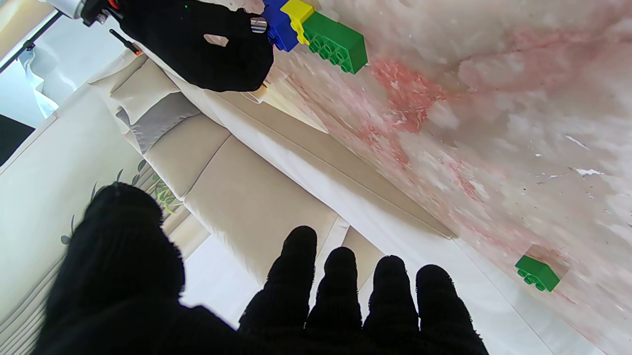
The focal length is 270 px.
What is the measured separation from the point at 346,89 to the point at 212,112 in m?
0.510

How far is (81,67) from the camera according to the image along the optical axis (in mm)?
2055

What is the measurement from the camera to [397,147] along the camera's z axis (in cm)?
37.6

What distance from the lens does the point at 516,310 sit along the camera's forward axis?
46.0 cm

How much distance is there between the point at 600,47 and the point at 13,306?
1.154 metres

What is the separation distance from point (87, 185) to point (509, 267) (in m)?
1.033

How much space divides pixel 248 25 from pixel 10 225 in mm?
1044

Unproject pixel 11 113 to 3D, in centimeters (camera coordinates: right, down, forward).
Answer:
(-277.0, -61.2, 236.7)

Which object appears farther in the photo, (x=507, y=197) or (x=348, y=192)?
(x=348, y=192)

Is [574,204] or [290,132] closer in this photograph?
[574,204]

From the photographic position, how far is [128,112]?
81.8cm

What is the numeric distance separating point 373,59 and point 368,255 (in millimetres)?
392

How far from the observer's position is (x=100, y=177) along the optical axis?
761 millimetres

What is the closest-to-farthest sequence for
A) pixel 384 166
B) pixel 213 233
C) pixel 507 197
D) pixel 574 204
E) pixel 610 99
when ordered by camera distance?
pixel 610 99, pixel 574 204, pixel 507 197, pixel 384 166, pixel 213 233

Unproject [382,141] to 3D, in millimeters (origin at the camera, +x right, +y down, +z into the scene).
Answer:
(93, -59, 395)

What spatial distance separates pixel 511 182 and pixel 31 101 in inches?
135.84

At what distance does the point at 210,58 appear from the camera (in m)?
0.271

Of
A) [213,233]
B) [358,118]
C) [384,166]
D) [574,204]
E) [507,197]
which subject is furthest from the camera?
[213,233]

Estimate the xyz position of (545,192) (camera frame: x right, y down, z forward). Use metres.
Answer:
(0.180, 0.009, 0.214)

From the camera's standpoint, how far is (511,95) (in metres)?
0.164

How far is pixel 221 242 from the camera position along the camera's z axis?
0.613 m

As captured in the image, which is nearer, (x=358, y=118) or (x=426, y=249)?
(x=358, y=118)

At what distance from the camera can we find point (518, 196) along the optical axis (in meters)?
0.248
